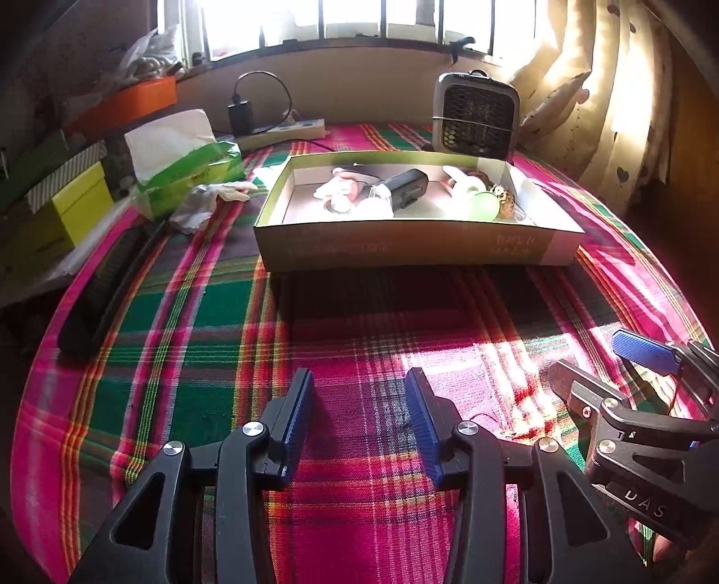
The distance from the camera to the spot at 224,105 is 0.46 m.
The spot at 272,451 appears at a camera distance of 0.07 m.
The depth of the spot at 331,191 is 0.21 m.
